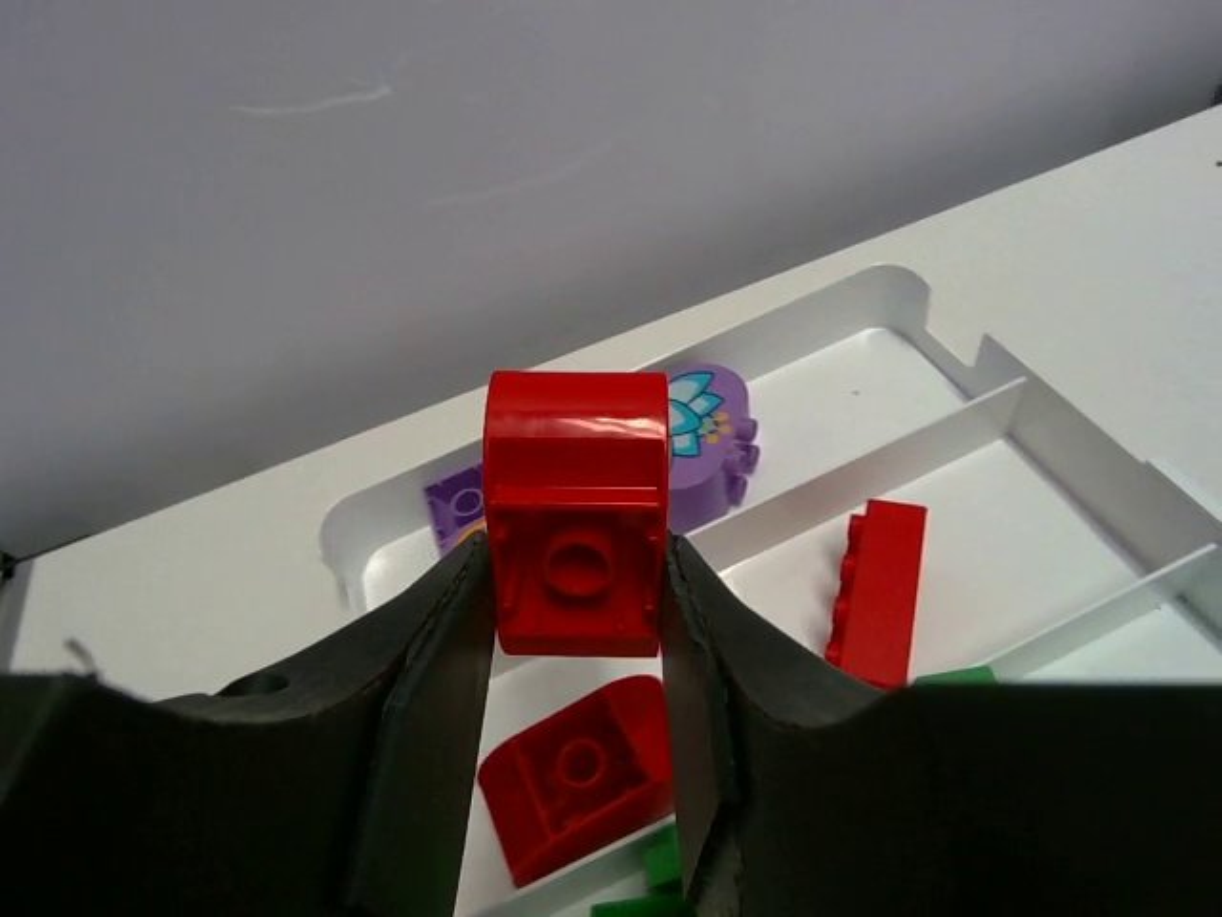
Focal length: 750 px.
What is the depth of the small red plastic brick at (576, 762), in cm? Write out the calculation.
Real span ≈ 3.6 cm
Edge pixels: (554, 716), (615, 839)
Span in the image = √((615 − 554)² + (839 − 716)²) = 137 px
Depth = focal length × real span / span in the image = 750 × 3.6 / 137 = 19.7 cm
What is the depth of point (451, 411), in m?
0.365
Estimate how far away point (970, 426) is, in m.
0.276
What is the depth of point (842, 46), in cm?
34.4
